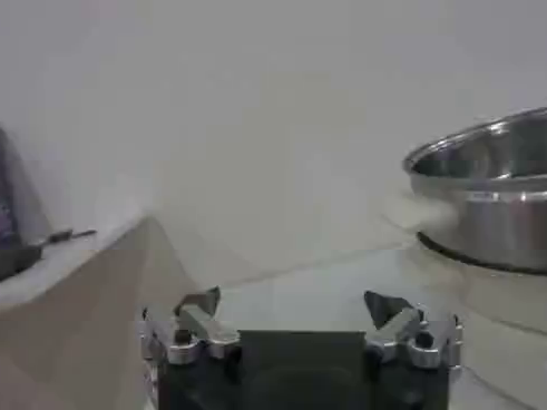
Q1. What is the distance between the camera and point (314,312)?
1) 825 millimetres
2) 588 millimetres
3) 1156 millimetres
4) 420 millimetres
A1. 2)

Q2. Work out which of point (470,351) and point (335,65) is closer to the camera.
1) point (335,65)
2) point (470,351)
A2. 2)

Q3. distance camera point (305,311)
1) 3126 millimetres
2) 1802 millimetres
3) 599 millimetres
4) 1039 millimetres
A3. 3)

